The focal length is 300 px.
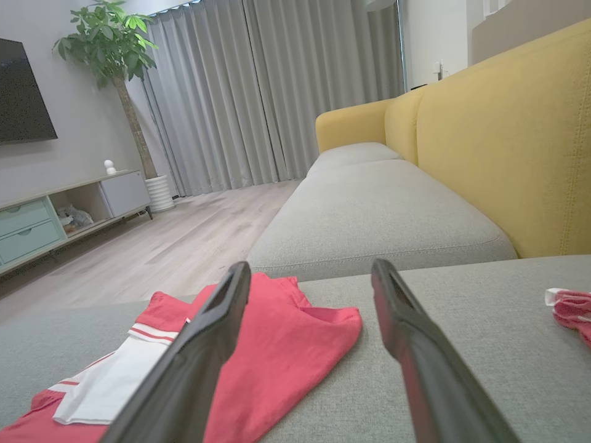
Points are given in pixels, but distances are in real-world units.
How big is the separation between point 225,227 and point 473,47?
181.2 cm

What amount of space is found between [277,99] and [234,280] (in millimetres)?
3748

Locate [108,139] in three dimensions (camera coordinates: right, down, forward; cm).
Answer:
(-187.1, -81.1, 313.2)

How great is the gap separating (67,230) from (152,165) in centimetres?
123.3

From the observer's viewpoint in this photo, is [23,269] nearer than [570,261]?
No

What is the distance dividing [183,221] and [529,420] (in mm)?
2736

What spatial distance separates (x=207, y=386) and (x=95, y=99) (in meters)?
3.751

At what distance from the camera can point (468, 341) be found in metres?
0.253

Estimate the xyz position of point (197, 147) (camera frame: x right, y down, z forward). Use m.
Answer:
(-1.215, -0.914, 3.880)

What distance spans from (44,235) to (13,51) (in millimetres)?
1402

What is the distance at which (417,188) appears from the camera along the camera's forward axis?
0.862 m

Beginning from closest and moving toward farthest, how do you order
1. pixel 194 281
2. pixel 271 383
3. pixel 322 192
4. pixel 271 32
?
pixel 271 383, pixel 322 192, pixel 194 281, pixel 271 32

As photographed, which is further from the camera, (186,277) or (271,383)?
(186,277)

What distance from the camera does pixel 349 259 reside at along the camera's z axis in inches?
22.88

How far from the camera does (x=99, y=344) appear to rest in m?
0.368

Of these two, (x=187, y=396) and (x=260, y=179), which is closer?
(x=187, y=396)

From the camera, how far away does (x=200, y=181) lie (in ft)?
13.102

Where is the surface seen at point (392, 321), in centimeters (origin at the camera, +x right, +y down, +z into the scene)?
(2.7, 2.7, 8.0)

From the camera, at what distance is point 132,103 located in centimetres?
325.4

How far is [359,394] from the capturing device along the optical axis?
221 mm

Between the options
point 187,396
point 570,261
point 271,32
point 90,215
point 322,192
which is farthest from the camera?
point 271,32

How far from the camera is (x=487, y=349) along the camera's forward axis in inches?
9.43

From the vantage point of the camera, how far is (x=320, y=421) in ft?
0.674
